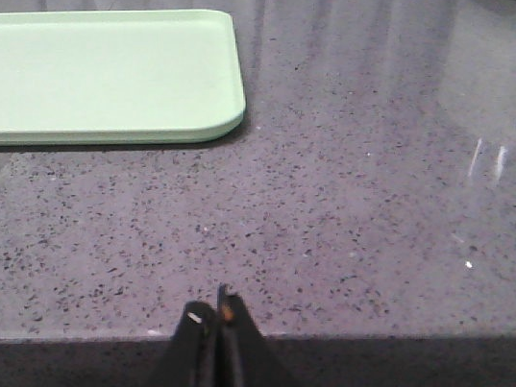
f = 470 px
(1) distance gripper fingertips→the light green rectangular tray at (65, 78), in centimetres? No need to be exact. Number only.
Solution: 30
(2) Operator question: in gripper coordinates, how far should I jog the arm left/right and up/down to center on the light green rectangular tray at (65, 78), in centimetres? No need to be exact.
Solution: 11 left and 4 up
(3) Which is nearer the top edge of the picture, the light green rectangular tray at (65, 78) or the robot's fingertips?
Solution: the light green rectangular tray at (65, 78)
